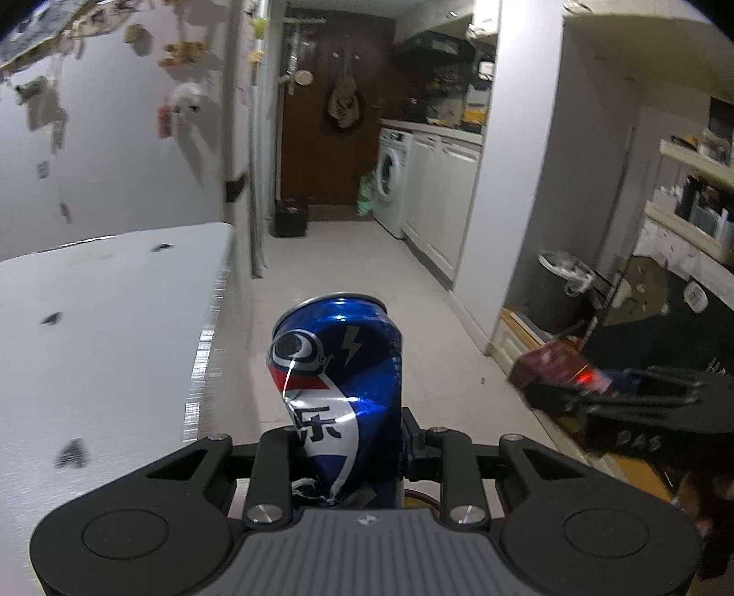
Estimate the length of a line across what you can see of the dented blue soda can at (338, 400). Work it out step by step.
Actual span ≈ 3.7 cm
Endpoints: (283, 400), (401, 400)
Apparent span = 401 - 283 = 118 px
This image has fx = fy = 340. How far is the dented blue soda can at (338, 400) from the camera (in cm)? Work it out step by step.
Depth = focal length × actual span / apparent span = 340 × 3.7 / 118 = 10.7 cm
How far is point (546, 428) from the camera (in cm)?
117.0
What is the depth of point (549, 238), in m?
1.196
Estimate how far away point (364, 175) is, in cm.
297.4
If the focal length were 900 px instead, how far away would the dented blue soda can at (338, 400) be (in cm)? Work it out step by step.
Depth = focal length × actual span / apparent span = 900 × 3.7 / 118 = 28.2 cm
